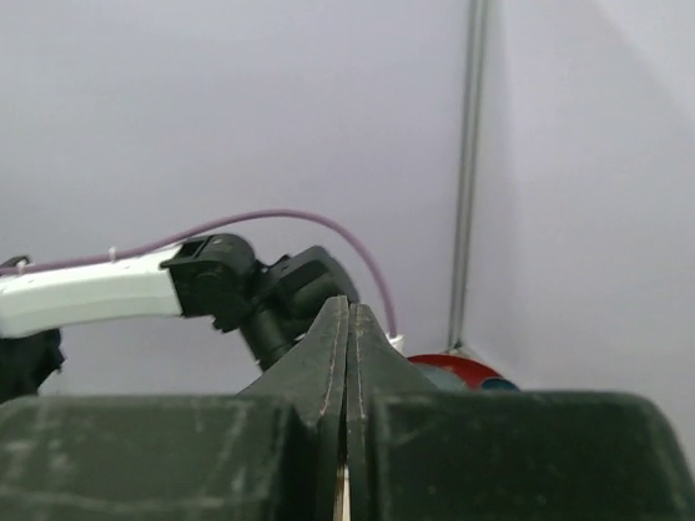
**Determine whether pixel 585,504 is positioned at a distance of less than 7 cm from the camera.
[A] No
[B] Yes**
B

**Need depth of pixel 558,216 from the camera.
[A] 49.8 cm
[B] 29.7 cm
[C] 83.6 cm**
C

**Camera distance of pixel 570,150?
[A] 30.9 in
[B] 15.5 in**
A

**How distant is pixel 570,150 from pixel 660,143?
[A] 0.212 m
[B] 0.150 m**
B

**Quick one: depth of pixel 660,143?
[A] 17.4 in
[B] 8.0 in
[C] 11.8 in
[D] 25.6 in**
D

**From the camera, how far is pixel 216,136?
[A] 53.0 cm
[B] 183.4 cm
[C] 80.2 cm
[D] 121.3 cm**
C

